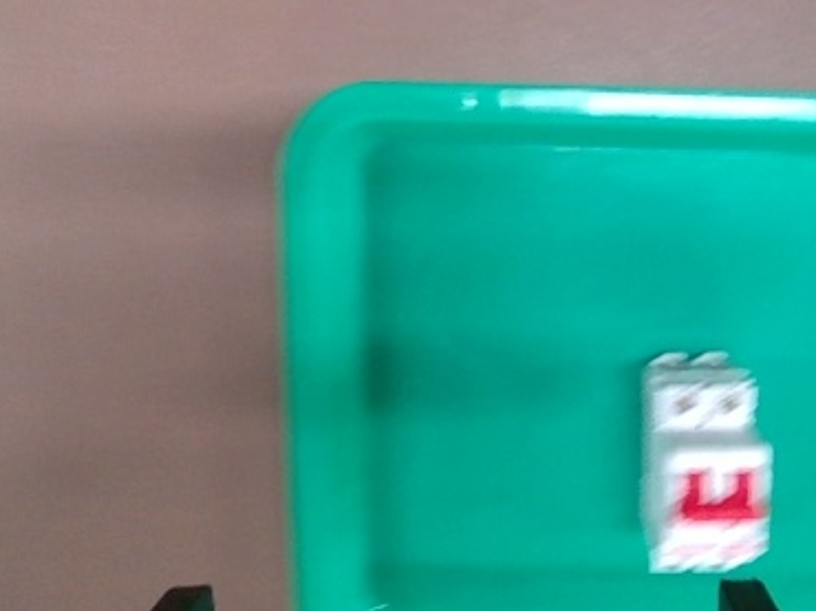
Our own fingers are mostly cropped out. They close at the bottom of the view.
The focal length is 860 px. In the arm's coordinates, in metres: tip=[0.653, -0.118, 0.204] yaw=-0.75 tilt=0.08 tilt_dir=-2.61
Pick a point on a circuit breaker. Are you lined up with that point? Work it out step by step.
Circuit breaker: pixel (706, 466)
Spot straight below the gripper: (504, 334)
Error right in the picture ≈ 0.075 m
Error up in the picture ≈ -0.034 m
Picture right, in the arm's axes = (cos(yaw), sin(yaw)) = (cos(-0.75), sin(-0.75)) = (0.732, -0.682)
Picture up, in the arm's axes = (-sin(yaw), cos(yaw)) = (0.682, 0.732)
Move = error right × picture right + error up × picture up = 0.075 × (0.732, -0.682) + (-0.034) × (0.682, 0.732) = (0.032, -0.076) m
Target = tip + move = (0.653, -0.118) + (0.032, -0.076) = (0.685, -0.194) m
Distance to move = √(0.032² + (-0.076)²) = 0.082 m
Lined up (within 0.02 m)? 0.082 ≥ 0.02, so no
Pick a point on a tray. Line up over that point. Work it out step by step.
Tray: pixel (473, 305)
Spot straight below the gripper: (504, 334)
Error right in the picture ≈ -0.013 m
Error up in the picture ≈ 0.014 m
Picture right, in the arm's axes = (cos(yaw), sin(yaw)) = (cos(-0.75), sin(-0.75)) = (0.732, -0.682)
Picture up, in the arm's axes = (-sin(yaw), cos(yaw)) = (0.682, 0.732)
Move = error right × picture right + error up × picture up = -0.013 × (0.732, -0.682) + 0.014 × (0.682, 0.732) = (0.000, 0.019) m
Target = tip + move = (0.653, -0.118) + (0.000, 0.019) = (0.653, -0.099) m
Distance to move = √(0.000² + 0.019²) = 0.019 m
Already lined up (within 0.02 m)? 0.019 < 0.02, so yes
